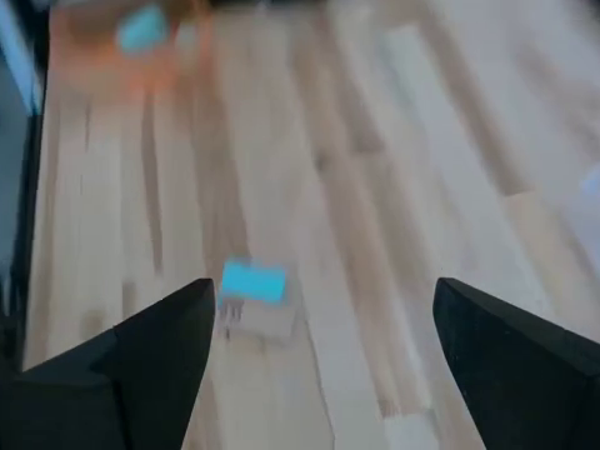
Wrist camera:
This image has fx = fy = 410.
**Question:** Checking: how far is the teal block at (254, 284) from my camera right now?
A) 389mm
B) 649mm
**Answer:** A

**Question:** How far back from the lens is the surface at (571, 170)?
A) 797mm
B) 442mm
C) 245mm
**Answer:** B

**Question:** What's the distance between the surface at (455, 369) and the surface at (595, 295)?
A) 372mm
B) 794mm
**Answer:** A

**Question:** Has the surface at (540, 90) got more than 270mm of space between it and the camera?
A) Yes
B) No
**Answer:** A

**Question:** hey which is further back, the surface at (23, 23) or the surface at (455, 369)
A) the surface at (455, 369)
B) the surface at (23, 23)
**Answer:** B

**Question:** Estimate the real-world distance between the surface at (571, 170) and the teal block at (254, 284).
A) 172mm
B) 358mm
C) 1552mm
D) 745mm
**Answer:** B

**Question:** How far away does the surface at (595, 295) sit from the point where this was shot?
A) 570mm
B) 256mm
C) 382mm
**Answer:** C

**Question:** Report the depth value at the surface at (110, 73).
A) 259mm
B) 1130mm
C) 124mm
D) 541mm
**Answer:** D

